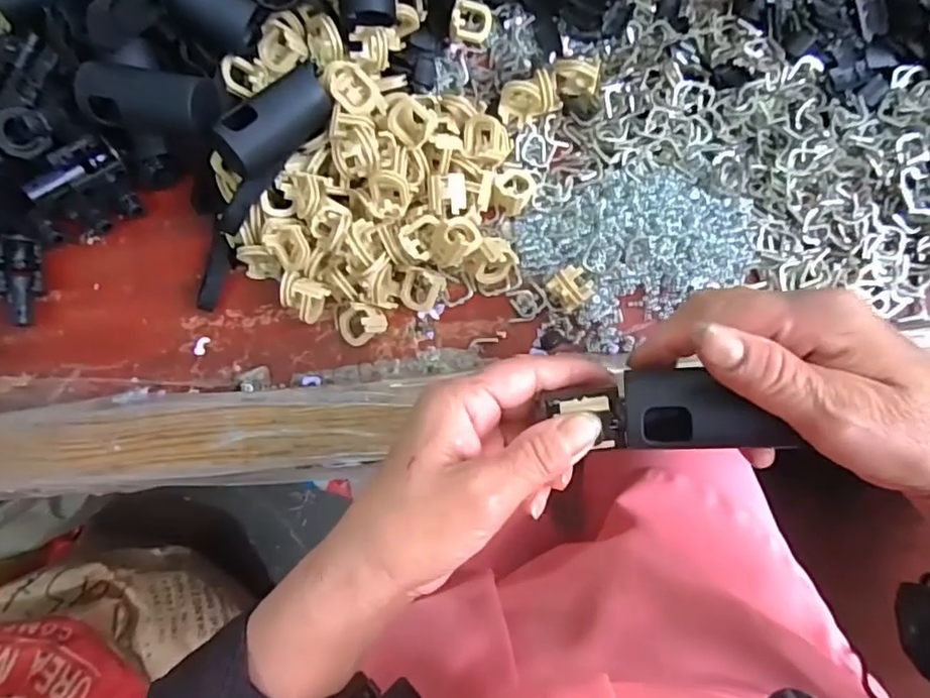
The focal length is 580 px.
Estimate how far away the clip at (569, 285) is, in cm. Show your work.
Opposite edges: (549, 298), (584, 271)
Actual size ≈ 2.4 cm
Apparent size = √((584 - 549)² + (298 - 271)²) = 44 px
Depth = focal length × actual size / apparent size = 580 × 2.4 / 44 = 31.6 cm
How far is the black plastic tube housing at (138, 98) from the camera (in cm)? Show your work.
Opposite edges: (73, 89), (222, 112)
Actual size ≈ 7.6 cm
Apparent size = √((222 - 73)² + (112 - 89)²) = 151 px
Depth = focal length × actual size / apparent size = 580 × 7.6 / 151 = 29.2 cm
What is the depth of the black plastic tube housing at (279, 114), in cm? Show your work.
Opposite edges: (224, 161), (328, 93)
Actual size ≈ 6.5 cm
Apparent size = √((328 - 224)² + (161 - 93)²) = 124 px
Depth = focal length × actual size / apparent size = 580 × 6.5 / 124 = 30.4 cm
